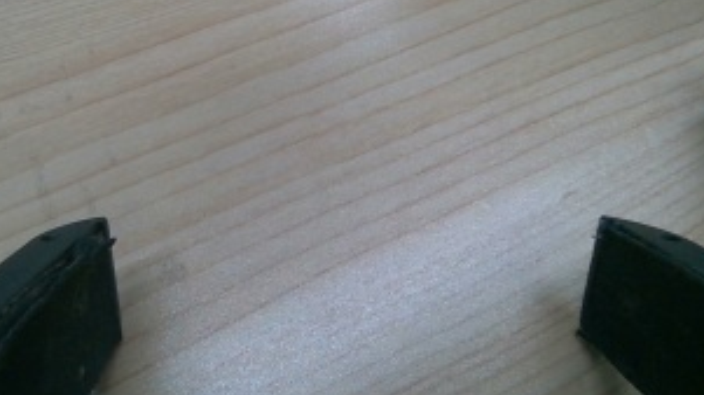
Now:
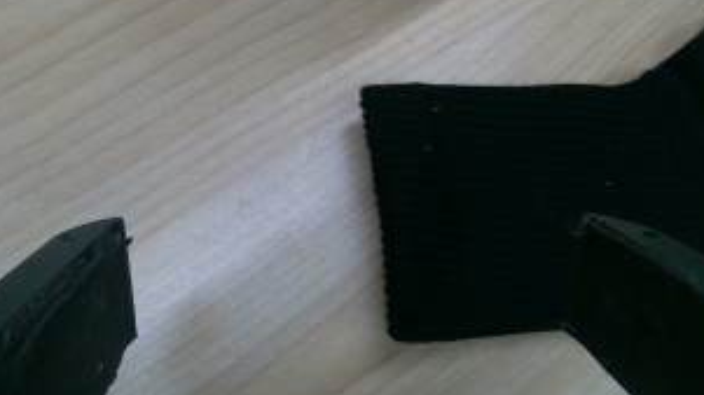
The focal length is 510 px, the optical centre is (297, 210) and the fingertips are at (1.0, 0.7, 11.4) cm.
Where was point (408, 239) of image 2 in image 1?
out of view
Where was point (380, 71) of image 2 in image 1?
out of view
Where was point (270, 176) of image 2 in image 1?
[601, 165]
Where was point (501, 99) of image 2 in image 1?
out of view
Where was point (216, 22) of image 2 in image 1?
out of view
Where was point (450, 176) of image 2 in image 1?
out of view
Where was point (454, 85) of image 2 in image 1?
out of view
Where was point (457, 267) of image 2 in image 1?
out of view
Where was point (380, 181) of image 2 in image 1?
out of view
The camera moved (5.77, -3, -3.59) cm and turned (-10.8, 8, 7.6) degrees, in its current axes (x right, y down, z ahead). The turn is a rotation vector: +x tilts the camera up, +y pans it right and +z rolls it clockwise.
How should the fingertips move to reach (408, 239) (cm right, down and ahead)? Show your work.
Match in image 1: out of view, so can't triangulate
Depth by eye ≈ 14.4 cm
Right of the camera = (x - centre x) × depth / focal length = (408 - 297) × 14.4 / 510 = 3.1 cm
Down from the camera = (y - centre y) × depth / focal length = (239 - 210) × 14.4 / 510 = 0.8 cm
Offset = (right, down, depth) - fingertips = (3.1, 0.8, 14.4) - (1.0, 0.7, 11.4) = (2.1, 0.1, 3.0) cm
Would the fingertips close on that exact spot? no
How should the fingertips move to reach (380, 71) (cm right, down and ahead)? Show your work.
Match in image 1: out of view, so can't triangulate
Depth by eye ≈ 16.8 cm
Right of the camera = (x - centre x) × depth / focal length = (380 - 297) × 16.8 / 510 = 2.7 cm
Down from the camera = (y - centre y) × depth / focal length = (71 - 210) × 16.8 / 510 = -4.6 cm
Offset = (right, down, depth) - fingertips = (2.7, -4.6, 16.8) - (1.0, 0.7, 11.4) = (1.7, -5.3, 5.4) cm
Would the fingertips close on that exact spot? no
